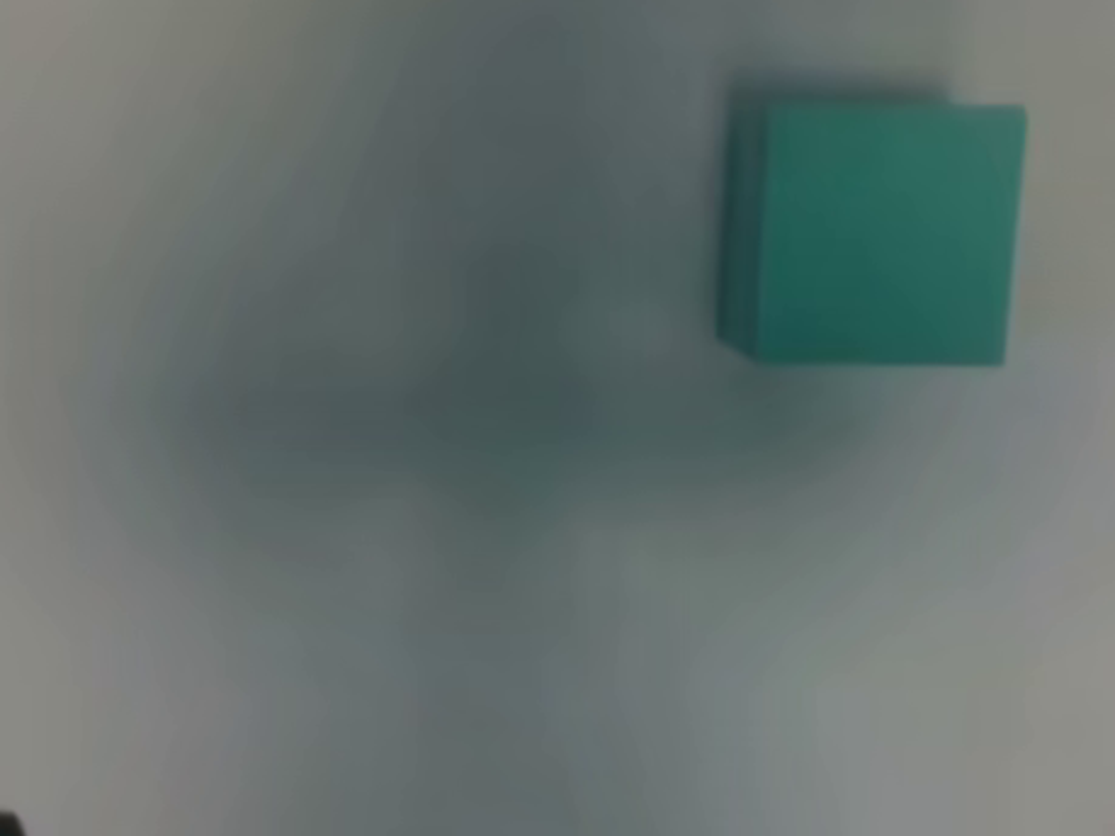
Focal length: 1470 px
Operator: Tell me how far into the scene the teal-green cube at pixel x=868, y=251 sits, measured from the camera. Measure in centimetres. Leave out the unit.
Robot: 23.1
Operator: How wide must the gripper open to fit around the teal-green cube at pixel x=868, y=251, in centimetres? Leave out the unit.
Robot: 4.7
